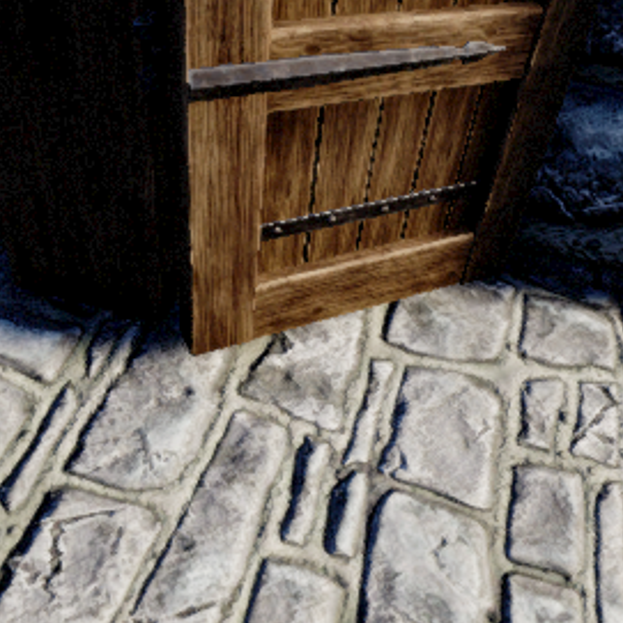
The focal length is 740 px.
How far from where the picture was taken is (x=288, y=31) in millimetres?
1156

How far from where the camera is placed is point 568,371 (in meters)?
1.67

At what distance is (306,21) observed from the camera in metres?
1.18

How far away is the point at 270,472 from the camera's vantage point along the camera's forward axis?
1.44 m

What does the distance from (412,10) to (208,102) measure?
0.40 metres

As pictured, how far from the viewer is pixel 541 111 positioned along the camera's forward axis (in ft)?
4.97

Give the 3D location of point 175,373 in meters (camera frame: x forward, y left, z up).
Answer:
(1.60, 0.28, -0.13)

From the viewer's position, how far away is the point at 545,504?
1.43 meters

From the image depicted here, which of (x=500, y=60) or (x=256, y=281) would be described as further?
(x=256, y=281)

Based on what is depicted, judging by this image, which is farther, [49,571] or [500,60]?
[500,60]

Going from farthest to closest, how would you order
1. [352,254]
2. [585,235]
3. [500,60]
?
[585,235], [352,254], [500,60]

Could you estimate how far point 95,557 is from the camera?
131 cm

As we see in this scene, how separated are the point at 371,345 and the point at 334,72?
0.68 metres

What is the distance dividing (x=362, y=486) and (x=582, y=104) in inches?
36.6

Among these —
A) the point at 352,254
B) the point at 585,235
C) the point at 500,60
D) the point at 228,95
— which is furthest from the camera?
the point at 585,235

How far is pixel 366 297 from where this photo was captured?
1.72 meters

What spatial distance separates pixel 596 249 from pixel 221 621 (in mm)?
1209

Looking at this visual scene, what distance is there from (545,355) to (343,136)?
2.39 feet

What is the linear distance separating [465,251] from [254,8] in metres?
0.86

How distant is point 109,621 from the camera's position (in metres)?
1.24

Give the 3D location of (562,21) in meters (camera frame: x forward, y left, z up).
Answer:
(1.36, -0.49, 0.56)

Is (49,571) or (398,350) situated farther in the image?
(398,350)

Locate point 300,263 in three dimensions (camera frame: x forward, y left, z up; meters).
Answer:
(1.59, 0.02, 0.11)
